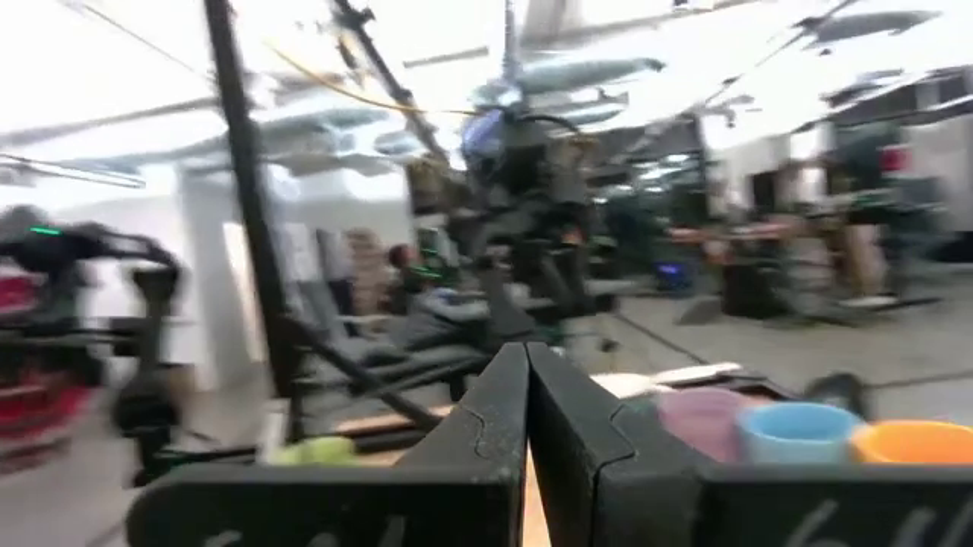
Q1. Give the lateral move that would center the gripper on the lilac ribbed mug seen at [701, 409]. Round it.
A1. right by 21 centimeters

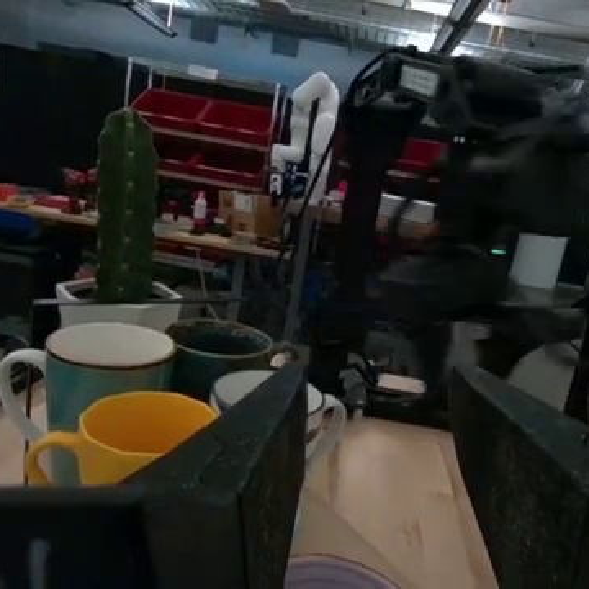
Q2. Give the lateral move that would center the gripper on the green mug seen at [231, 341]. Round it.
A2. left by 12 centimeters

